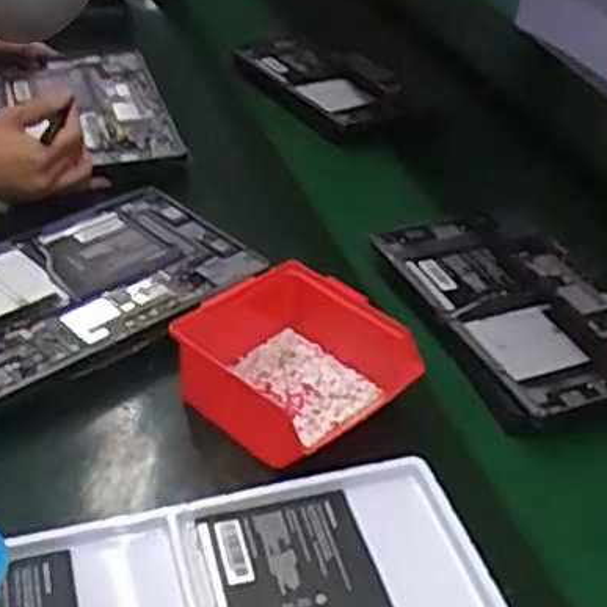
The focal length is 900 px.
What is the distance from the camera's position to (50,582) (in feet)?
1.588

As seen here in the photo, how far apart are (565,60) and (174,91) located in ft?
1.511

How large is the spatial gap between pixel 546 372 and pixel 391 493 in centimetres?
19.0

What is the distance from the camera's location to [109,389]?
0.618 meters

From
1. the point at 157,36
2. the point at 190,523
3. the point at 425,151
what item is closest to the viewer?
the point at 190,523

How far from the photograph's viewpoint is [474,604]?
1.566 feet

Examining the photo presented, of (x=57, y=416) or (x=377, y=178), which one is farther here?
(x=377, y=178)

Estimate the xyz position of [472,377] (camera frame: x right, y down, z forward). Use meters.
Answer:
(0.126, 0.055, 0.664)

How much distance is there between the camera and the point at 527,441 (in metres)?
0.619

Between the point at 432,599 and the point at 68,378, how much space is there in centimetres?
28.7

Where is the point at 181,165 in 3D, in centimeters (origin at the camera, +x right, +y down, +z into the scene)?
(-12.1, -13.7, 89.6)

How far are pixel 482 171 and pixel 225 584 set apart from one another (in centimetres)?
64.3

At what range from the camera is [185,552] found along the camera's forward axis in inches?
20.00

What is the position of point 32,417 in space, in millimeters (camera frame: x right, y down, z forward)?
(-180, 76, 602)

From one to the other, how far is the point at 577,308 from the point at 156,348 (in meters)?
0.337

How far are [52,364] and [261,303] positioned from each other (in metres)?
0.153

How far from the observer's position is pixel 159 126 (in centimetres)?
92.0

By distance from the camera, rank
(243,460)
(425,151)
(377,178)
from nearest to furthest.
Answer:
(243,460) → (377,178) → (425,151)

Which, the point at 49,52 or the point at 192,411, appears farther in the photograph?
the point at 49,52

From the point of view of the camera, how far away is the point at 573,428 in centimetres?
62.1

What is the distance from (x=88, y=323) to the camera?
66.6 centimetres

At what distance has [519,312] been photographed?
2.350 ft

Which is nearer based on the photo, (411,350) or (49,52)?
(411,350)
